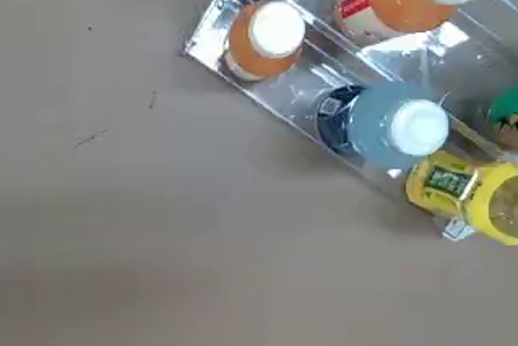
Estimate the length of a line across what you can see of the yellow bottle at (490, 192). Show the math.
True size ≈ 5.7 cm
Opposite edges: (475, 227), (503, 163)
Size in the image = √((503 − 475)² + (227 − 163)²) = 70 px
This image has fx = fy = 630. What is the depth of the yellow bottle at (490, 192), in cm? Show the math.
Distance from the camera = focal length × true size / size in the image = 630 × 5.7 / 70 = 51.3 cm
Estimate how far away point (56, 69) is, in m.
0.655
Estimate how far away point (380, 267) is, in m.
0.683
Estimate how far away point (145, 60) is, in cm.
65.4
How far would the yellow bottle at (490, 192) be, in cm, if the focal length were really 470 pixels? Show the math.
Distance from the camera = focal length × true size / size in the image = 470 × 5.7 / 70 = 38.3 cm
